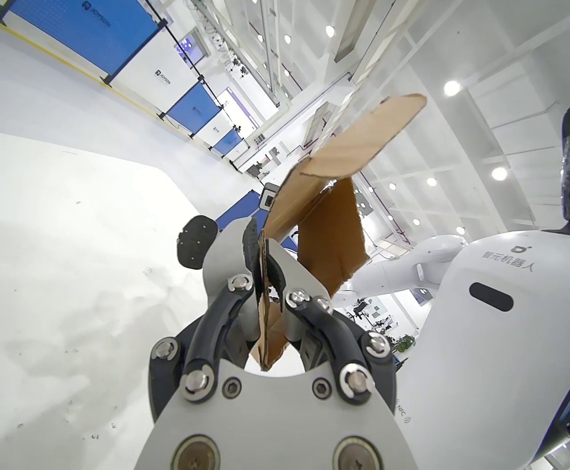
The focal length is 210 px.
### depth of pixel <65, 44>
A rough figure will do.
around 2.0 m

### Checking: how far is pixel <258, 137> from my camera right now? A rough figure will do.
around 6.5 m

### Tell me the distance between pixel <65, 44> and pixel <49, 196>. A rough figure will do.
around 3.4 m

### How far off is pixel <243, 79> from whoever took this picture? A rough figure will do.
around 6.4 m

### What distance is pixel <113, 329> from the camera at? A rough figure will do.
around 0.3 m

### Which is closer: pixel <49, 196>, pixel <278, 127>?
pixel <49, 196>

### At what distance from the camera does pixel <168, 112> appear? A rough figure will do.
around 3.9 m

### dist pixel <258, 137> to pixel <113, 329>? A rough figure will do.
around 7.1 m

